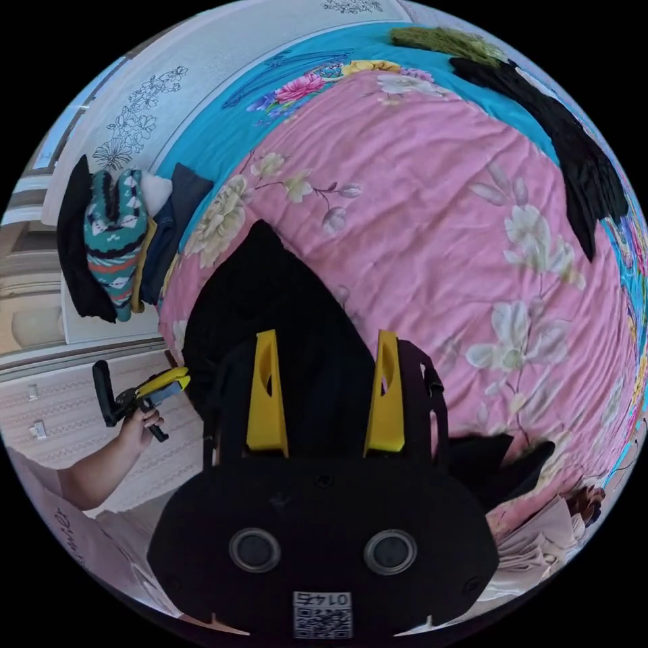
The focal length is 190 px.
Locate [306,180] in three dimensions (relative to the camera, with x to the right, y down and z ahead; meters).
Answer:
(-0.025, -0.194, 0.199)

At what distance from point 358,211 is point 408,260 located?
0.077 m

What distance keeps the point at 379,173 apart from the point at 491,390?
0.276m

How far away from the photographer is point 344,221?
0.189 meters

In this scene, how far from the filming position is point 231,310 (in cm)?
24.1

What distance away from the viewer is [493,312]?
5.86 inches

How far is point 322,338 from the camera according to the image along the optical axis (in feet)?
0.665

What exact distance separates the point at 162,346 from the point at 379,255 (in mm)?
1701

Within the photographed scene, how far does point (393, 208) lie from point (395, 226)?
0.073 feet

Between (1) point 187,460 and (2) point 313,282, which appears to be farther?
(1) point 187,460

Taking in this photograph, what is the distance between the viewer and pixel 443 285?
6.46 inches

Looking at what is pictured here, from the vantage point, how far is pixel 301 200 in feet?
0.672

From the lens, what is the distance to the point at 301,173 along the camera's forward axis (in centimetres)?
20.1

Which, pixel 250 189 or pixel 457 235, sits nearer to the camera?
pixel 457 235

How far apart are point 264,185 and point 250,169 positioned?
0.067 m

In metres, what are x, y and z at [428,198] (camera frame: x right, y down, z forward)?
(0.111, -0.142, 0.156)

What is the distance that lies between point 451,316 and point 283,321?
0.593ft

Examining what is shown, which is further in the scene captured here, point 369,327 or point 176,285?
point 176,285

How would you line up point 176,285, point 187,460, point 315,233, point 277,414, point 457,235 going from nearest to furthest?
point 277,414 < point 457,235 < point 315,233 < point 176,285 < point 187,460

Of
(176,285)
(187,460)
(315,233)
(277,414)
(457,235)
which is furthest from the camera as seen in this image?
(187,460)

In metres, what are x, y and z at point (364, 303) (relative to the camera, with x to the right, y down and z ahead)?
(0.040, -0.029, 0.191)

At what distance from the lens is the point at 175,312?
1.012 ft

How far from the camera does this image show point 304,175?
0.200 meters
